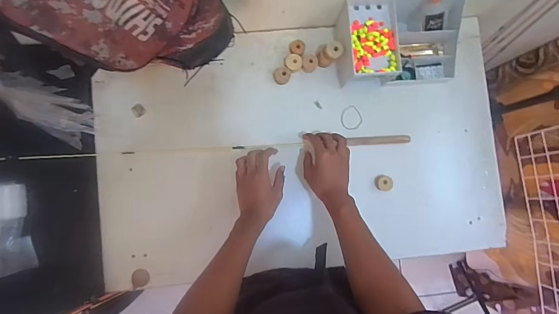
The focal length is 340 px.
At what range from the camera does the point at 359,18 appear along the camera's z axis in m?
0.64

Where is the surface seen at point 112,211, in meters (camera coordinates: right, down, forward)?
(-0.322, 0.106, 0.661)

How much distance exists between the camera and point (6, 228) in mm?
636

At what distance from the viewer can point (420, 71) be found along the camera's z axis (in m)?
0.73

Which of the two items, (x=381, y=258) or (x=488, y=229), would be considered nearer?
(x=381, y=258)

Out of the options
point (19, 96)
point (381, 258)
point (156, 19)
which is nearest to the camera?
point (156, 19)

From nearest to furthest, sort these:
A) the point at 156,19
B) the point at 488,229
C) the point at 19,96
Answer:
the point at 156,19 → the point at 19,96 → the point at 488,229

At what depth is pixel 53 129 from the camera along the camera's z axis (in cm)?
64.6

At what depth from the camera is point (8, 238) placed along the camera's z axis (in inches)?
25.02

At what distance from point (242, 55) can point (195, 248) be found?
397 millimetres

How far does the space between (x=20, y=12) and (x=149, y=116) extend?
421 mm

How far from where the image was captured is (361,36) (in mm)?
634

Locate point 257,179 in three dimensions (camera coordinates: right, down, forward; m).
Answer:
(-0.039, 0.039, 0.596)

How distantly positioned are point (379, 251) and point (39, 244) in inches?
29.78

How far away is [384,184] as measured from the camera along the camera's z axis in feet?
2.24

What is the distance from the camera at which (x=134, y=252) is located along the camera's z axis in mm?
667

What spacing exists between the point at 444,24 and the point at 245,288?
0.63 metres

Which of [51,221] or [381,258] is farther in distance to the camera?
[51,221]

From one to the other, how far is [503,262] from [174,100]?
49.67 inches

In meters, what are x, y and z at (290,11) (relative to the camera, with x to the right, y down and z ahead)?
(0.021, -0.273, 0.641)

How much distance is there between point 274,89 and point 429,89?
32.9cm

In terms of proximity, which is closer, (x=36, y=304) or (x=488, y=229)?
(x=488, y=229)

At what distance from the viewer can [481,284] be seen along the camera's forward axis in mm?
1271
